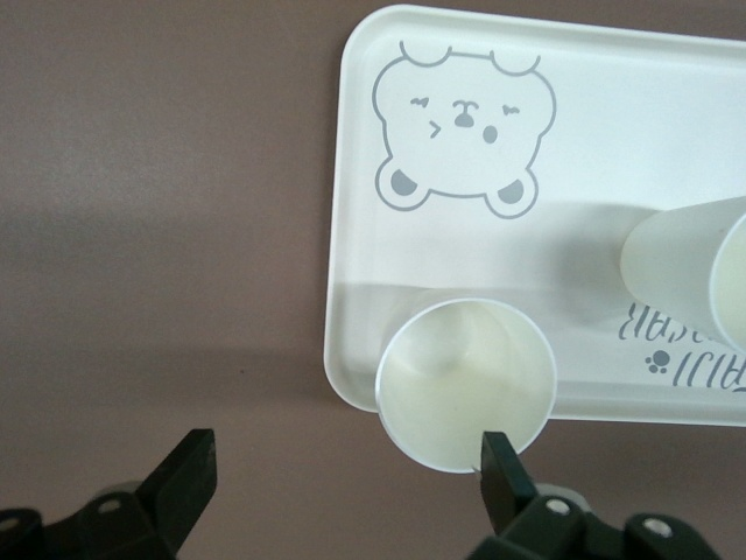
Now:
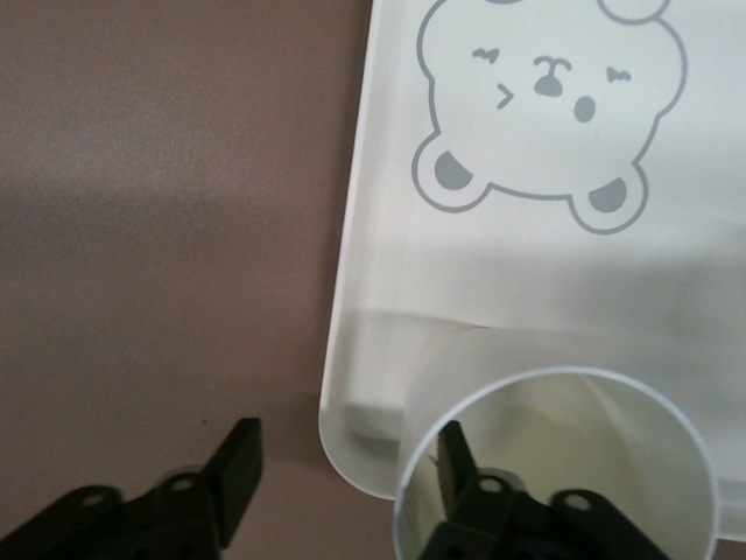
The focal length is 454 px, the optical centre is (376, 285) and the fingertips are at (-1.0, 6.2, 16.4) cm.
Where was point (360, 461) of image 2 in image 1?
[355, 388]
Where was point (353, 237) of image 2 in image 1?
[338, 232]
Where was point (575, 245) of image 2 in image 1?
[491, 227]
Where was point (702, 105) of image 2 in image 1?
[568, 127]
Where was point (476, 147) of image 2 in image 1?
[418, 165]
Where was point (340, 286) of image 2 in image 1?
[332, 267]
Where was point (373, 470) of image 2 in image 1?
[365, 394]
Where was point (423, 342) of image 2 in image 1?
[392, 302]
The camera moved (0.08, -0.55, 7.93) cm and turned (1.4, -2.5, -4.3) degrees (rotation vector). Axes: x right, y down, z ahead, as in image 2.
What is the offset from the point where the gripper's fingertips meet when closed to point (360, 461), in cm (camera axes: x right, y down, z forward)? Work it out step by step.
Match in image 1: (355, 388)
Lens distortion: small
Without the rotation = (355, 388) rotated by (-1.4, 2.5, 4.3) degrees = (367, 398)
Parallax in y = 398 − 461 = -63 px
Pixels from centre = 398 − 285 = 113 px
Depth = (focal length × move down − pixels from centre × move ahead) ÷ parallax = (454 × (-0.55) − 113 × 7.93) ÷ (-63) = (-249.7 − 896.09) ÷ (-63) = -1145.79 ÷ (-63) = 18.2 cm
Right of the camera = (x − centre x) × depth ÷ focal length = (360 − 376) × 18.2 ÷ 454 = -0.6 cm
Down from the camera = (y − centre y) × depth ÷ focal length = (461 − 285) × 18.2 ÷ 454 = 7.1 cm
From the fingertips = (right, down, depth) − fingertips = (-0.6, 7.1, 18.2) − (-1.0, 6.2, 16.4) = (0.4, 0.9, 1.8) cm
Between the fingers? no
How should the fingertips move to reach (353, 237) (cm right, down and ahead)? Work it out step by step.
Match in image 1: (338, 232)
Lens distortion: small
Without the rotation = (338, 232) rotated by (-1.4, 2.5, 4.3) degrees = (362, 241)
Parallax in x = 362 − 353 = 9 px, too small to triangulate
Depth by eye ≈ 17.6 cm
Right of the camera = (x − centre x) × depth ÷ focal length = (353 − 376) × 17.6 ÷ 454 = -0.9 cm
Down from the camera = (y − centre y) × depth ÷ focal length = (237 − 285) × 17.6 ÷ 454 = -1.9 cm
From the fingertips = (right, down, depth) − fingertips = (-0.9, -1.9, 17.6) − (-1.0, 6.2, 16.4) = (0.1, -8.1, 1.2) cm
Between the fingers? no
